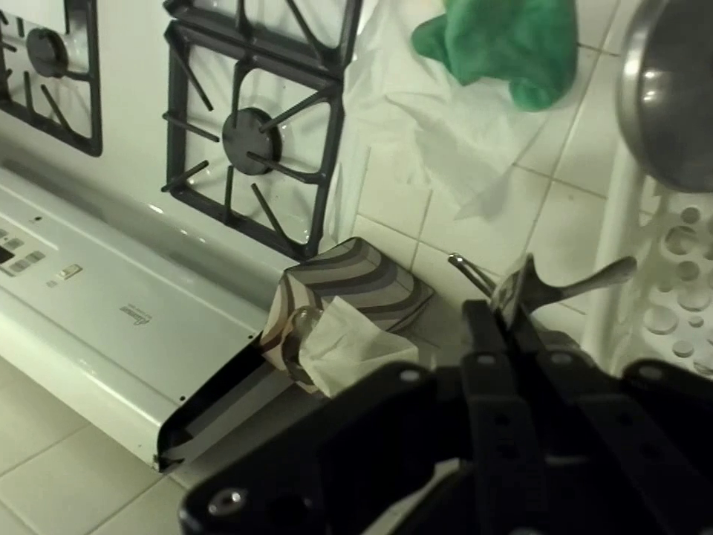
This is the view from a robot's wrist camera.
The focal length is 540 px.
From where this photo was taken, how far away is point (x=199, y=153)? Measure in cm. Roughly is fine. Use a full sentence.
In camera coordinates, point (x=199, y=153) has a depth of 75 cm.
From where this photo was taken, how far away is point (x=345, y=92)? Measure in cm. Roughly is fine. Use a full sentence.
In camera coordinates, point (x=345, y=92) has a depth of 57 cm.
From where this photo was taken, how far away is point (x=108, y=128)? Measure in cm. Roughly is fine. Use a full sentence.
In camera coordinates, point (x=108, y=128) has a depth of 84 cm.
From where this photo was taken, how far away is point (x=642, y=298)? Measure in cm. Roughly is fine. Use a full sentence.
In camera coordinates, point (x=642, y=298) has a depth of 46 cm.
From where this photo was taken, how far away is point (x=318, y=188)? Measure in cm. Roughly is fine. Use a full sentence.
In camera coordinates, point (x=318, y=188) has a depth of 65 cm.
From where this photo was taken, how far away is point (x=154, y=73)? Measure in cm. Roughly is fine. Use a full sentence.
In camera coordinates, point (x=154, y=73) has a depth of 74 cm.
